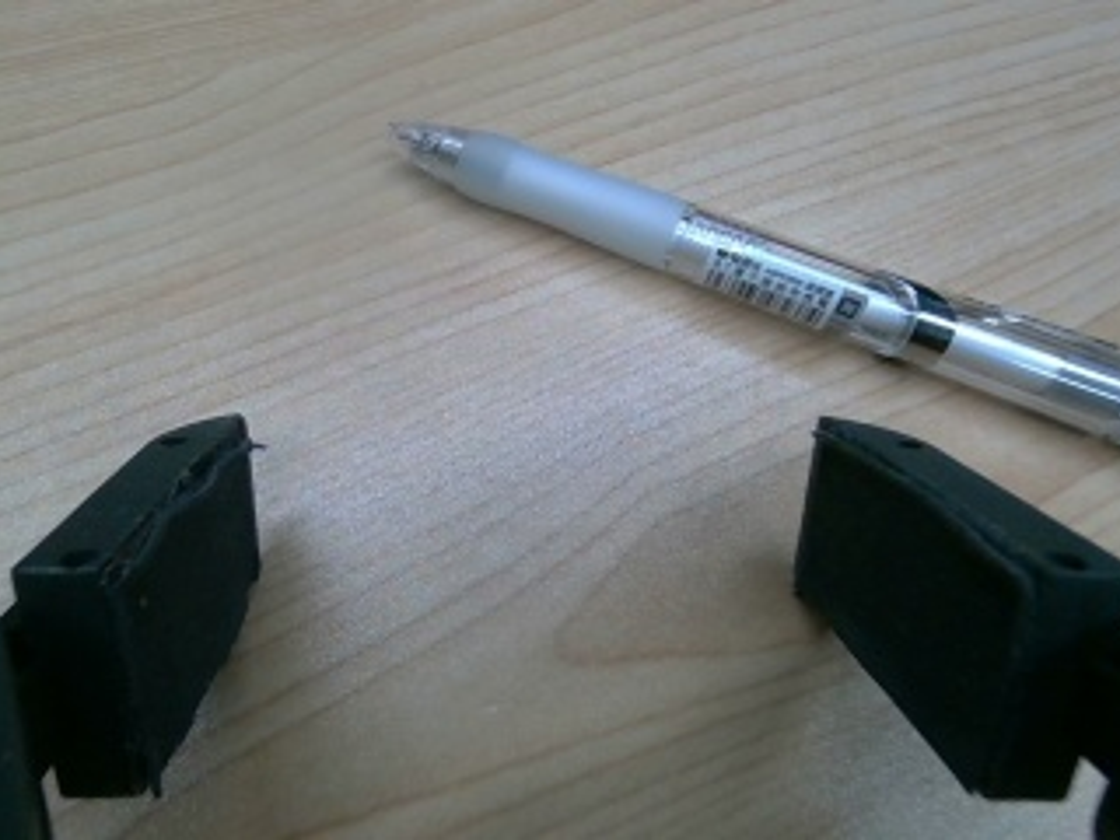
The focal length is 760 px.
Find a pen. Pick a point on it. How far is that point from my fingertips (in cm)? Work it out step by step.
Where the fingertips would meet: pixel (524, 463), depth ≈ 11.2 cm
Pen: pixel (1118, 393), depth ≈ 10.8 cm
Ahead = object depth - fingertip depth = 10.8 - 11.2 = -0.4 cm
Right of the fingertips ≈ 8.5 cm
Down from the fingertips ≈ -1.0 cm
Total distance = √(ahead² + right² + down²) = √((-0.4)² + 8.5² + (-1.0)²) = 8.6 cm
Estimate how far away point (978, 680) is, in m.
0.07
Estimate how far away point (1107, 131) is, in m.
0.15
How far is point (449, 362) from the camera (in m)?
0.12
